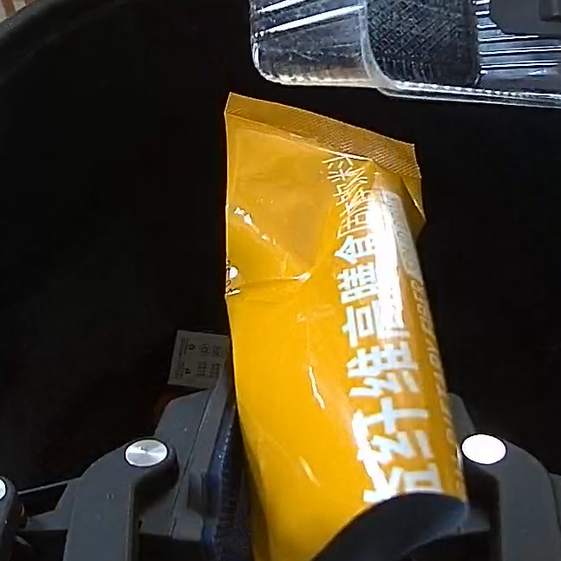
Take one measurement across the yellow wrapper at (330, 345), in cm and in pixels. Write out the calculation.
Physical size ≈ 3.7 cm
Endpoints: (233, 357), (434, 334)
Size in pixels = √((434 - 233)² + (357 - 334)²) = 202 px
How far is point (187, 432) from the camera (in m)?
0.087
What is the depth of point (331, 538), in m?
0.069
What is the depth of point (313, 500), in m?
0.073
